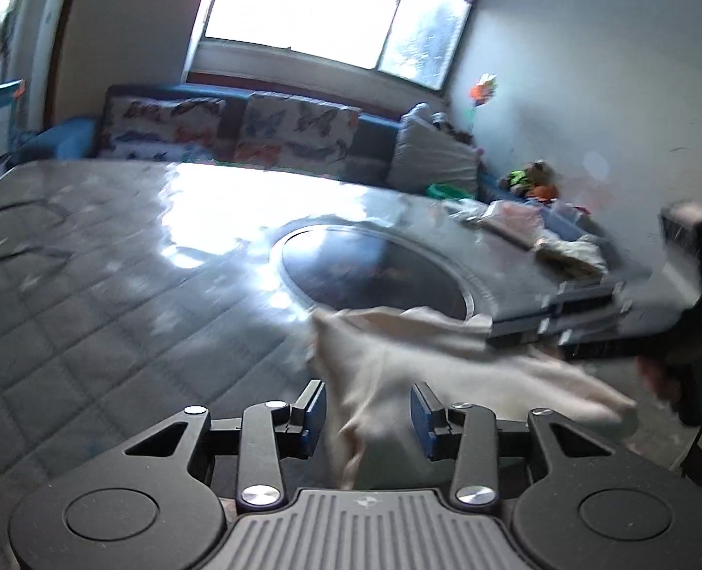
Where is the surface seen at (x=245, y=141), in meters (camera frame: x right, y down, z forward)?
(-0.540, -0.729, 1.723)

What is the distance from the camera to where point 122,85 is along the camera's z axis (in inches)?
57.64

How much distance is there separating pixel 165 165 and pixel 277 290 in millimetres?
405

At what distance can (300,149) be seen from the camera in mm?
1813

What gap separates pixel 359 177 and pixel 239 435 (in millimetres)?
2076

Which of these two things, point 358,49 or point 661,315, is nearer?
point 661,315

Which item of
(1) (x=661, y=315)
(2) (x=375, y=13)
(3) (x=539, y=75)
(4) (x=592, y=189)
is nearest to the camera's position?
(1) (x=661, y=315)

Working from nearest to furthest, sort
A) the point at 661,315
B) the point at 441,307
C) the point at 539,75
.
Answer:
the point at 661,315 < the point at 441,307 < the point at 539,75

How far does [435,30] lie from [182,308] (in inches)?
127.65

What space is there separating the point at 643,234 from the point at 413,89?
2.099 m

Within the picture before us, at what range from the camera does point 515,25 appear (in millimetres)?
2046

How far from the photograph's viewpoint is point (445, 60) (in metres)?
2.713

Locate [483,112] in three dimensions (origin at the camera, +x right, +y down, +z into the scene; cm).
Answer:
(98.2, -131.3, 243.4)

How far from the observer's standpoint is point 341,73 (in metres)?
2.428

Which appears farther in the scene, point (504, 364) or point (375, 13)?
point (375, 13)

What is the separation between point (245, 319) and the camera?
0.950 ft

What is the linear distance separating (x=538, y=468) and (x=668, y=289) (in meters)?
0.201

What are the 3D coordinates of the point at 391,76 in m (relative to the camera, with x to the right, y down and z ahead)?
(0.301, -1.672, 2.605)

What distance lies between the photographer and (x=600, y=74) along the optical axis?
151.6cm

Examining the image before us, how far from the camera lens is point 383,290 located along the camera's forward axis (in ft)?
1.295

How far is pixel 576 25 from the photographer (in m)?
1.586

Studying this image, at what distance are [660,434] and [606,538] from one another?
0.416m

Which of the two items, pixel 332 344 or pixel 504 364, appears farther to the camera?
pixel 504 364
